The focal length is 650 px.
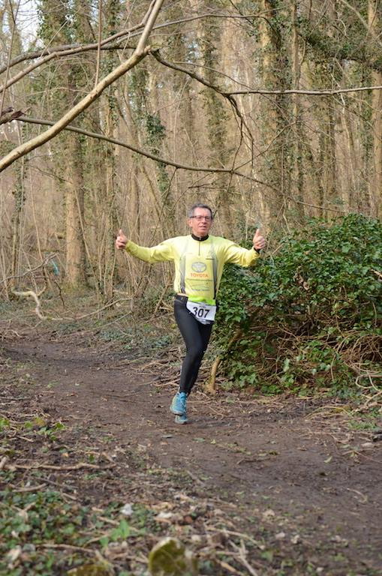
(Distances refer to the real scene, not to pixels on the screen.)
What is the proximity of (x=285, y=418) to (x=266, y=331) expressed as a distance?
1400mm

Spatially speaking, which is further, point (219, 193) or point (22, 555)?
point (219, 193)

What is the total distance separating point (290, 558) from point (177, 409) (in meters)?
3.12

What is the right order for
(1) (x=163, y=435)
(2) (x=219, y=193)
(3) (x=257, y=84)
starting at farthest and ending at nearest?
(3) (x=257, y=84) → (2) (x=219, y=193) → (1) (x=163, y=435)

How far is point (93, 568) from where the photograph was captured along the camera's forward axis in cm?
291

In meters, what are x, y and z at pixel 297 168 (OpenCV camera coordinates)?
(2.16, -2.42, 13.27)

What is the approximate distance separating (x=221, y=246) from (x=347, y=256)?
1.62m

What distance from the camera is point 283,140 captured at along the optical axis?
10719 mm

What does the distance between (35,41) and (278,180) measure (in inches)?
243

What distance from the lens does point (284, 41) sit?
11898 millimetres

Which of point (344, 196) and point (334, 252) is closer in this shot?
point (334, 252)

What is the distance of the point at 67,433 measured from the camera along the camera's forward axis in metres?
5.32

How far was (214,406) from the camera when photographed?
7031 mm

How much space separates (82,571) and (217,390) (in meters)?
4.81

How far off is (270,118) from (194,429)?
20.6 feet

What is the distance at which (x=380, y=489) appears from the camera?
4406 millimetres

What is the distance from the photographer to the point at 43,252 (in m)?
18.8

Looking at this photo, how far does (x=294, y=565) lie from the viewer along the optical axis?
312cm

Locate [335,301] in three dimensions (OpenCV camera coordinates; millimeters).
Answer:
(1568, 142, 7090)

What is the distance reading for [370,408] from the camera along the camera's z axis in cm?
630

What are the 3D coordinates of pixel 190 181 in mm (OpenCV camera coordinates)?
(-13, -1904, 11742)

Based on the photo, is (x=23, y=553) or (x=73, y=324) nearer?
(x=23, y=553)

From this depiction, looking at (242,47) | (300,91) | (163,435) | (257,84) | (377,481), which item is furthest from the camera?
(242,47)
